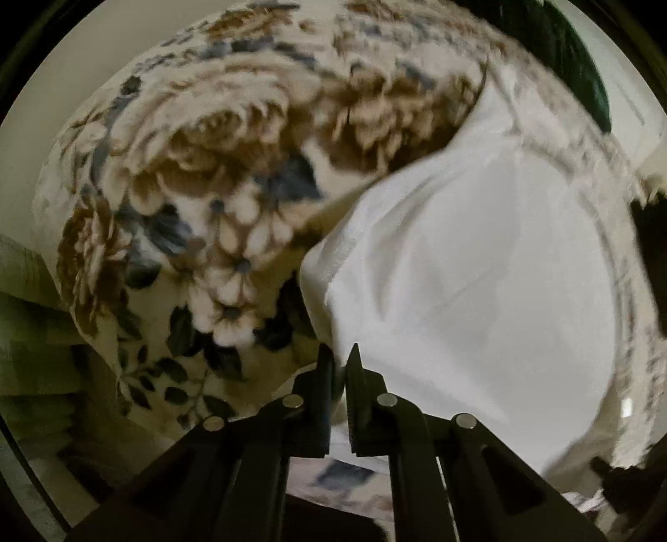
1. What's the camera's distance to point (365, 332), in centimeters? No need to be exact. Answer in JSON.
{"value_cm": 12}
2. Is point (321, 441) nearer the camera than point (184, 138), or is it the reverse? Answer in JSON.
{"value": "point (321, 441)"}
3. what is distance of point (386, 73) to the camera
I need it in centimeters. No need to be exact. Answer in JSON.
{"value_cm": 18}
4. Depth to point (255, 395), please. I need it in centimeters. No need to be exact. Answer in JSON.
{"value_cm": 13}
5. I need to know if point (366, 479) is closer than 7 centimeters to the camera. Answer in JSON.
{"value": false}
